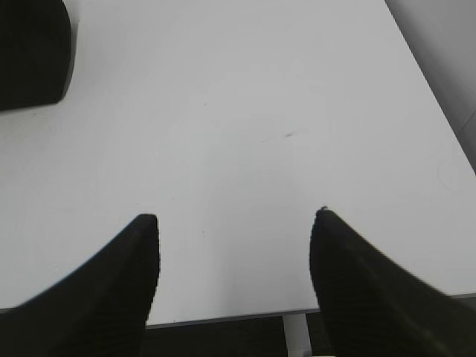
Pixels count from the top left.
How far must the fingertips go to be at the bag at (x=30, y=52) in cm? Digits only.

29.1

